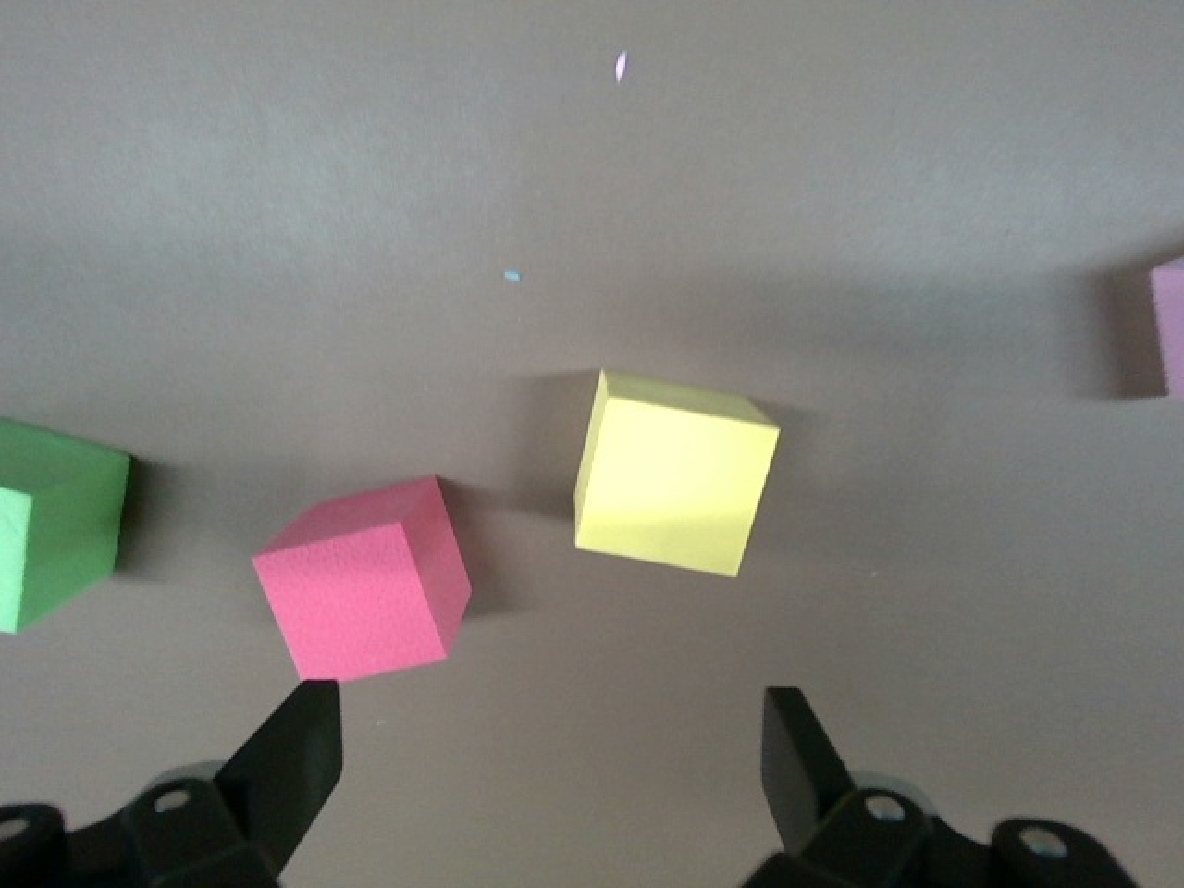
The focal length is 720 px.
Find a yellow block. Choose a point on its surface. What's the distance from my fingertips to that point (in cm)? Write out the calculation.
Where the fingertips would meet: pixel (552, 723), depth ≈ 16.4 cm
Yellow block: pixel (676, 454), depth ≈ 26.0 cm
Ahead = object depth - fingertip depth = 26.0 - 16.4 = 9.6 cm
Right of the fingertips ≈ 3.9 cm
Down from the fingertips ≈ -6.1 cm
Total distance = √(ahead² + right² + down²) = √(9.6² + 3.9² + (-6.1)²) = 12.0 cm
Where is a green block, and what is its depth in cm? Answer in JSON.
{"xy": [63, 485], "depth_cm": 27.9}
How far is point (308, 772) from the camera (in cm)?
13.4
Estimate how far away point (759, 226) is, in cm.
29.6
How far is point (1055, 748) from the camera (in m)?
0.37
